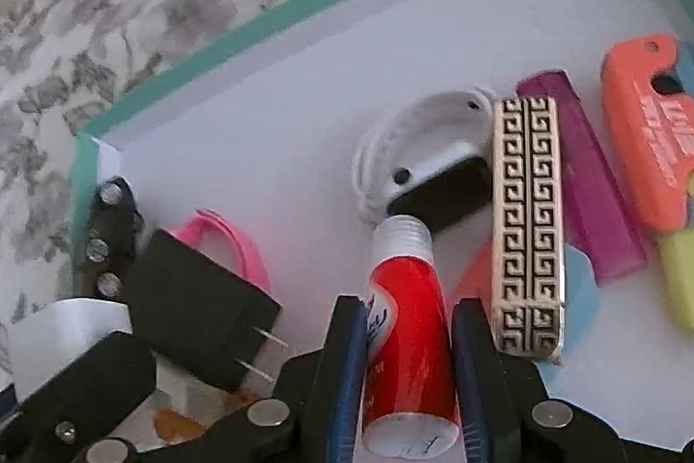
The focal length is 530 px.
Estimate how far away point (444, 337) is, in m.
0.12
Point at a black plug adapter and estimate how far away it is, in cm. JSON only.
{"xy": [198, 313], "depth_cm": 16.5}
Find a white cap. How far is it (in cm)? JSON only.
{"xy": [400, 235], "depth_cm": 14.9}
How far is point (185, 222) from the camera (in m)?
0.24
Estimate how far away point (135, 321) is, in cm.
16.6
